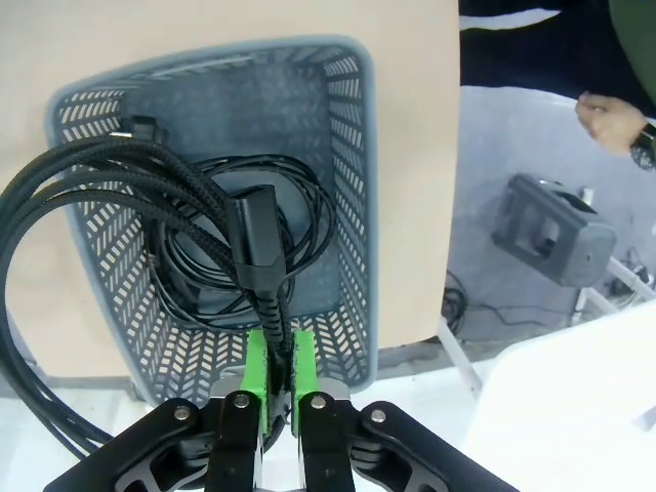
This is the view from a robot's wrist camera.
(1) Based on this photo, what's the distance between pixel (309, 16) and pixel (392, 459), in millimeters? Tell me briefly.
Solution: Approximately 343mm.
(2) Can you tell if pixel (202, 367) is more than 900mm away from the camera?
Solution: no
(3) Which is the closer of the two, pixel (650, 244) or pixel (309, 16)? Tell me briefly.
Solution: Should be pixel (309, 16).
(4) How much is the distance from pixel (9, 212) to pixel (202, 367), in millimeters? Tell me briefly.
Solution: About 302mm apart.
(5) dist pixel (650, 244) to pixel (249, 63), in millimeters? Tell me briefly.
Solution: 2446mm or so.
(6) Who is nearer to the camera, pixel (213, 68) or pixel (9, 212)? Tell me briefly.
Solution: That's pixel (9, 212).
